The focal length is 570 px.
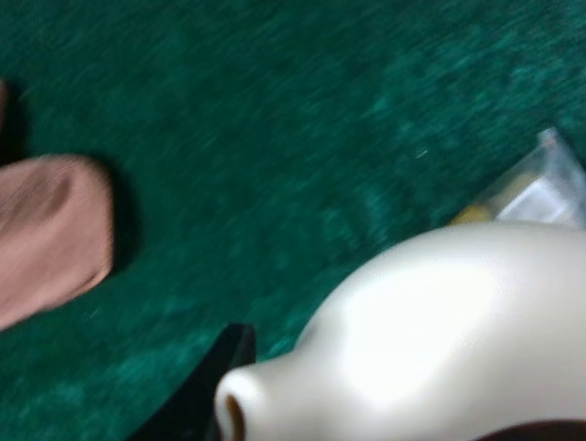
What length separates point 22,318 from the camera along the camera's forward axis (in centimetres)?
29.8

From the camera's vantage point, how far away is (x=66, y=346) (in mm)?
299

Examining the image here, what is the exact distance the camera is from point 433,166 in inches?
10.92

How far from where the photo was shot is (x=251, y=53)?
0.889 feet

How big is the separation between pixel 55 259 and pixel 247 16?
0.15m

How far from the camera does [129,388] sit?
0.30m

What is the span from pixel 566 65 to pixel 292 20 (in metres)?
0.13

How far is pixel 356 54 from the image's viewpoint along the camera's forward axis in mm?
269

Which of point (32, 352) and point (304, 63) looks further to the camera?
point (32, 352)

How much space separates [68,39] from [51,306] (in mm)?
132

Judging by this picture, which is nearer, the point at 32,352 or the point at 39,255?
the point at 39,255

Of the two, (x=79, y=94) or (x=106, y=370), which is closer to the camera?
(x=79, y=94)

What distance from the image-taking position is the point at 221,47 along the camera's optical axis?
27.1cm

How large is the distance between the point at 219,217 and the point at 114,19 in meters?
0.10

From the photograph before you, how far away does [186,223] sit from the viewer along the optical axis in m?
0.29

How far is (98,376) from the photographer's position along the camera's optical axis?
0.30 meters

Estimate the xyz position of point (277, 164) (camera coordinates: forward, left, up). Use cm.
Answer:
(28.0, 0.7, 2.8)

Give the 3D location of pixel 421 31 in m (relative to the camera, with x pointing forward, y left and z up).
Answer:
(0.266, -0.060, 0.087)

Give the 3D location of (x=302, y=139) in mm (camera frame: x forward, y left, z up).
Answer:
(278, -5, 39)

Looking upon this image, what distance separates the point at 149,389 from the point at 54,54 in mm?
174

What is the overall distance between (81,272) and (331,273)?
0.12 metres
